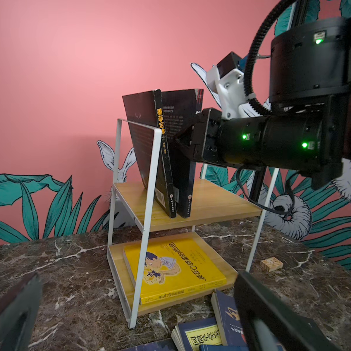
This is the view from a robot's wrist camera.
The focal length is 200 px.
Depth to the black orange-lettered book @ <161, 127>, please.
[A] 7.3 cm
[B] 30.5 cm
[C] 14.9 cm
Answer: [B] 30.5 cm
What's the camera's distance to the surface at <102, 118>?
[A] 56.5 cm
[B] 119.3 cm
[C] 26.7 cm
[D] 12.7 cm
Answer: [A] 56.5 cm
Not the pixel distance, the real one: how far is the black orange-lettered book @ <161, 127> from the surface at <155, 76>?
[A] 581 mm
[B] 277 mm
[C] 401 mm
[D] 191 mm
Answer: [C] 401 mm
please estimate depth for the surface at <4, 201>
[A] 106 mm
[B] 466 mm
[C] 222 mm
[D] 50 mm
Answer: [B] 466 mm
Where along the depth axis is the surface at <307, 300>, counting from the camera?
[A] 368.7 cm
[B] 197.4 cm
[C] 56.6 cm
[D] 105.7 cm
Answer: [C] 56.6 cm
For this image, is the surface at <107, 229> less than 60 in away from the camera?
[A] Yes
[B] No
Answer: [A] Yes
